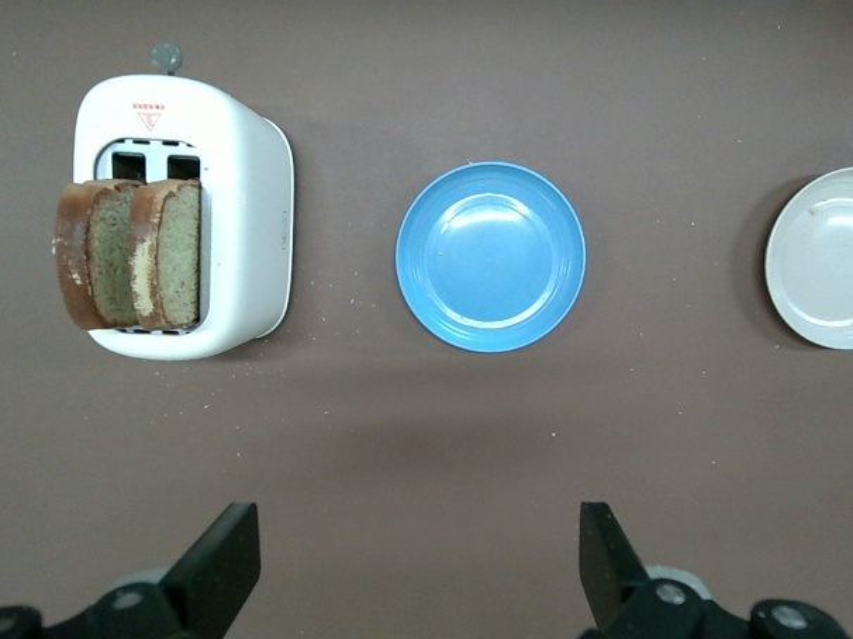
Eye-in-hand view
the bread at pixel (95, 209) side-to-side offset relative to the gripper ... 227 mm to the left
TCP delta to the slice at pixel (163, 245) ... 185 mm to the left, then 86 mm up, then 206 mm forward
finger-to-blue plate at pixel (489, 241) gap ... 443 mm
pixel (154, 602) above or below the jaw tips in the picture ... below
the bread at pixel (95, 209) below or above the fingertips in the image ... above
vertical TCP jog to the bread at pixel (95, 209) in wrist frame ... 110 mm up
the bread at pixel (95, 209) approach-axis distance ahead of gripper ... 201 mm
